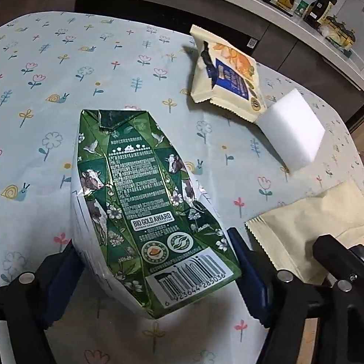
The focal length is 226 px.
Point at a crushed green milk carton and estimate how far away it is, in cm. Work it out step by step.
Location: (139, 197)
Edges: (73, 243), (191, 176)
Size in pixels = √((191 − 73)² + (243 − 176)²) = 136 px
Physical size ≈ 6.6 cm
Depth = focal length × physical size ÷ size in pixels = 226 × 6.6 ÷ 136 = 11.0 cm
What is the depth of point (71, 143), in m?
0.168
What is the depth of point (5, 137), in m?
0.156
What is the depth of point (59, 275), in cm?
7.8
